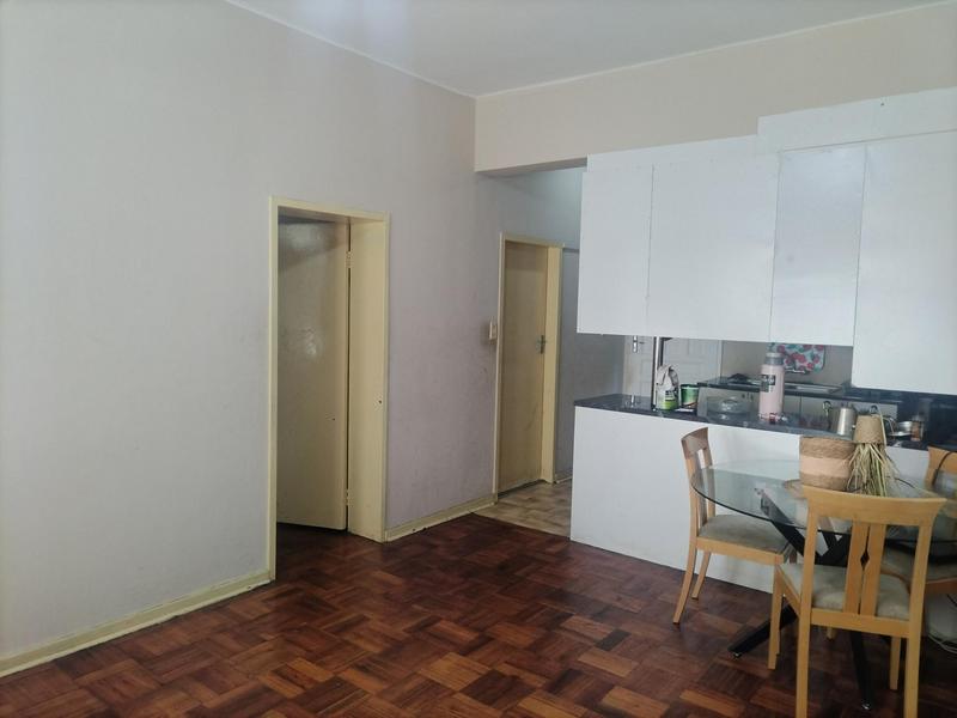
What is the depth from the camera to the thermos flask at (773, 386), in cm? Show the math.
Opposite edges: (774, 351), (769, 422)
Real size across the view ≈ 41.3 cm
Apparent size = √((774 − 769)² + (422 − 351)²) = 71 px
Focal length ≈ 720 px
Depth = focal length × real size / apparent size = 720 × 41.3 / 71 = 418.8 cm
